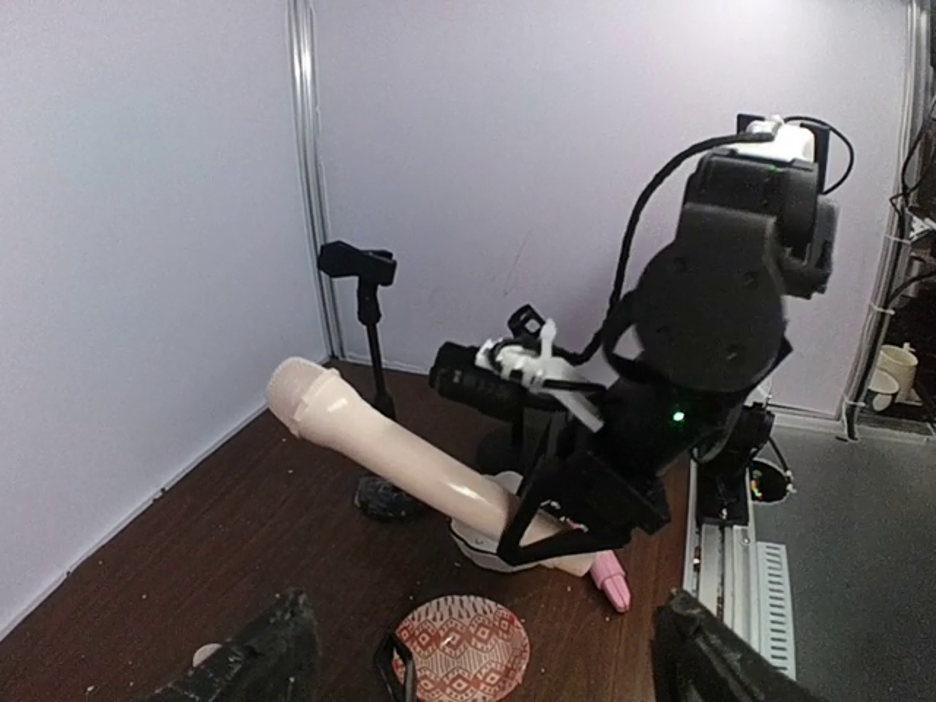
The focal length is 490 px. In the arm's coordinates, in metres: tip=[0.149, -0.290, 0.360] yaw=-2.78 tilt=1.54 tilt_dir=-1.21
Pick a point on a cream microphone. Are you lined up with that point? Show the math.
Cream microphone: pixel (323, 410)
Going straight down, the gripper lands: below the picture
Error right in the picture ~ -0.099 m
Error up in the picture ~ 0.181 m
Picture right, in the arm's axes = (cos(yaw), sin(yaw)) = (cos(-2.78), sin(-2.78)) = (-0.935, -0.354)
Picture up, in the arm's axes = (-sin(yaw), cos(yaw)) = (0.354, -0.935)
Move = error right * picture right + error up * picture up = -0.099 * (-0.935, -0.354) + 0.181 * (0.354, -0.935) = (0.157, -0.134) m
New position = tip + move = (0.149, -0.290) + (0.157, -0.134) = (0.306, -0.424) m
Length of the move = sqrt(0.157**2 + (-0.134)**2) = 0.206 m
Lined up (within 0.02 m)? 0.206 >= 0.02, so no
